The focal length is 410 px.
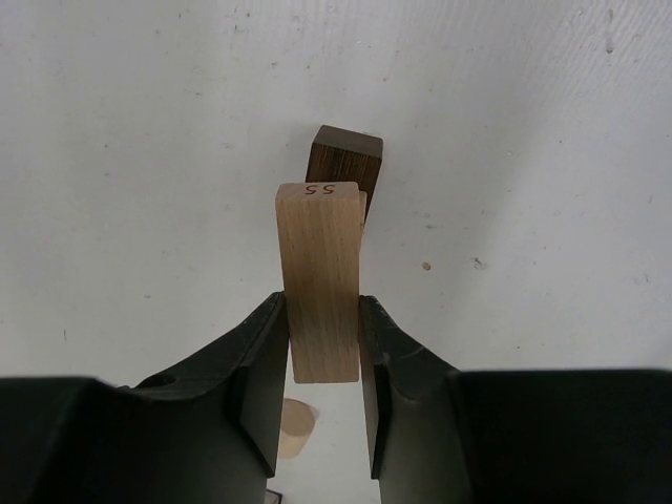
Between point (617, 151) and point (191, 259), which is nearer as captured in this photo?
point (617, 151)

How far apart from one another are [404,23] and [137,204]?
0.162m

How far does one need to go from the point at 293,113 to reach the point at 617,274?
0.611ft

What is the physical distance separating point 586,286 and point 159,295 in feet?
0.818

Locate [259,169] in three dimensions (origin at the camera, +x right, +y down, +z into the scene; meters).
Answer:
(-0.039, -0.044, 0.204)

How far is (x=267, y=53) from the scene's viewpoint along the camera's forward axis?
0.574ft

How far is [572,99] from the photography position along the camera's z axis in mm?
172

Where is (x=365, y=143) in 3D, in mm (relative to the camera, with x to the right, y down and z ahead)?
(12, -50, 178)

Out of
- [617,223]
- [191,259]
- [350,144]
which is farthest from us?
[191,259]

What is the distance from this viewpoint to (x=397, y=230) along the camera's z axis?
8.45 inches

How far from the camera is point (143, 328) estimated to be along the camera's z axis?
10.75 inches

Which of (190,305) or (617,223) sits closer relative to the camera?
(617,223)

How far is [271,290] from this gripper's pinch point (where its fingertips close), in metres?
0.101

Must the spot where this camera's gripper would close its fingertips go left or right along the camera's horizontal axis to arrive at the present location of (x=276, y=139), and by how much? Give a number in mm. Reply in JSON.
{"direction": "left", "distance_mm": 24}

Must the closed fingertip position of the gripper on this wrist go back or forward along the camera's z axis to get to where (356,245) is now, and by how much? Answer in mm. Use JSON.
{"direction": "back", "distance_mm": 26}

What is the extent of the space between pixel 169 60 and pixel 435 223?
5.73 inches

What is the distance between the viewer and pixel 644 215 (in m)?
0.197

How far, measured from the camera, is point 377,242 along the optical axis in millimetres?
220

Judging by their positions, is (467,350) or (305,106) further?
(467,350)

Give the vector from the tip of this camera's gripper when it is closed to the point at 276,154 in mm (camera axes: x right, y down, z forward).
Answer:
(-24, -66, 50)

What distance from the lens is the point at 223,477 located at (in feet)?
0.221

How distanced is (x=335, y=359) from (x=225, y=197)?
0.369 ft

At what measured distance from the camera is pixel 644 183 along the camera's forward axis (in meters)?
0.188

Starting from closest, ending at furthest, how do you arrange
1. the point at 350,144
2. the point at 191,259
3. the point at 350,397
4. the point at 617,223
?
the point at 350,144 → the point at 617,223 → the point at 191,259 → the point at 350,397

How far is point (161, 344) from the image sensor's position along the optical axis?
0.280 meters

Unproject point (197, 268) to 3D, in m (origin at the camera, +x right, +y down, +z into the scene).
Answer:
(-0.083, 0.006, 0.241)

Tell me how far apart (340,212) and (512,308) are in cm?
15.8
